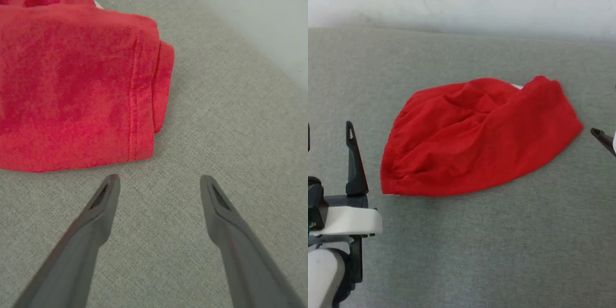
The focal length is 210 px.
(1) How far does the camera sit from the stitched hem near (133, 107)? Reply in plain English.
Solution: I'd estimate 6.8 inches.
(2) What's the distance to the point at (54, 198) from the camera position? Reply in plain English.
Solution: The camera is 6.4 inches from the point at (54, 198).
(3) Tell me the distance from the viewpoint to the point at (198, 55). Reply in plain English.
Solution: Maybe 8.7 inches.
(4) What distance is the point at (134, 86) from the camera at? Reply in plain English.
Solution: Approximately 6.8 inches.
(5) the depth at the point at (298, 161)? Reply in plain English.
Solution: Approximately 7.9 inches.
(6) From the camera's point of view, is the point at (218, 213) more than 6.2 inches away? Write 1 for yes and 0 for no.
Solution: 0
